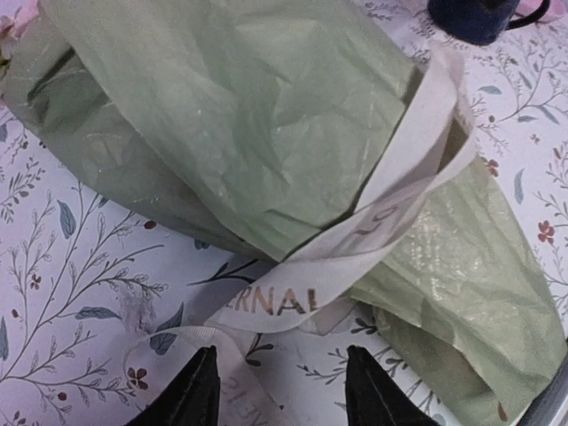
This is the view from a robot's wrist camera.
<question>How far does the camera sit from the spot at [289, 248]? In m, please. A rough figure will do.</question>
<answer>0.11</answer>
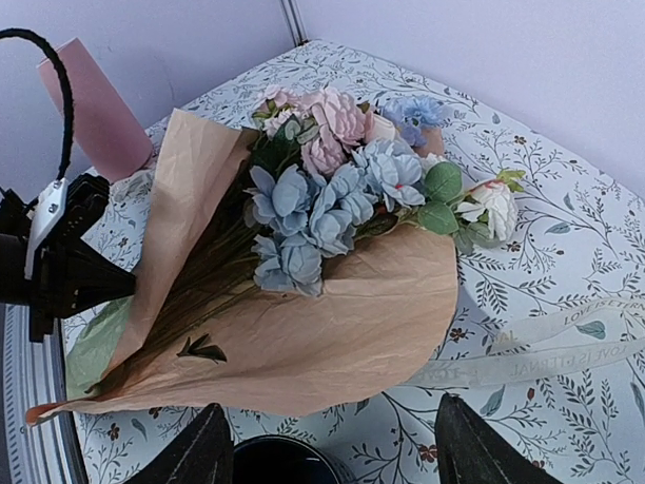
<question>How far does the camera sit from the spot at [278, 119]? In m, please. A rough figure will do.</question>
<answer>0.40</answer>
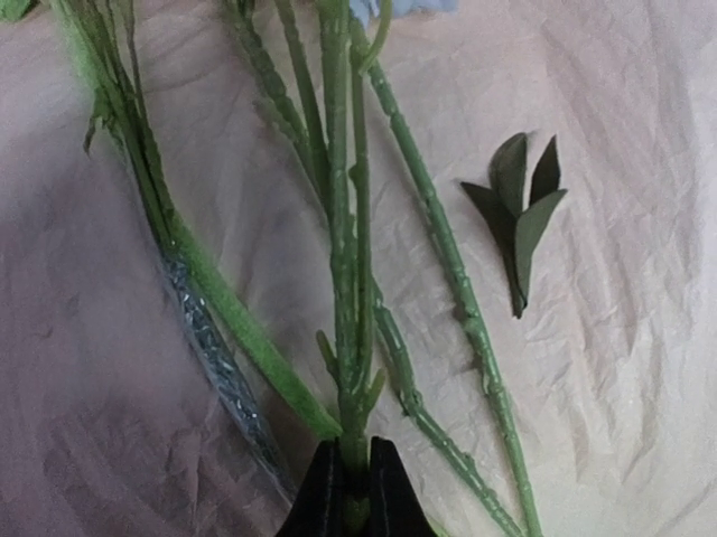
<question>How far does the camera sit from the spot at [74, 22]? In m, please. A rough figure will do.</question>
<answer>0.10</answer>
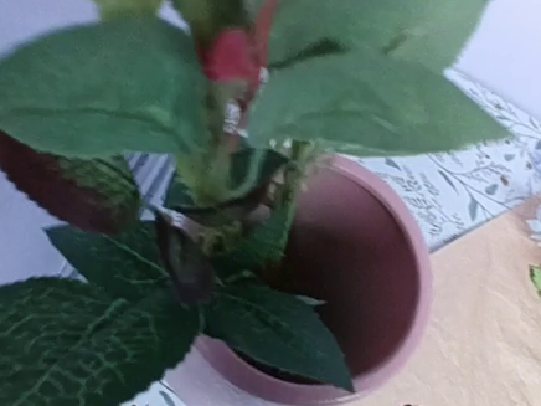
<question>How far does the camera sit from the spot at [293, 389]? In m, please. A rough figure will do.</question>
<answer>0.12</answer>
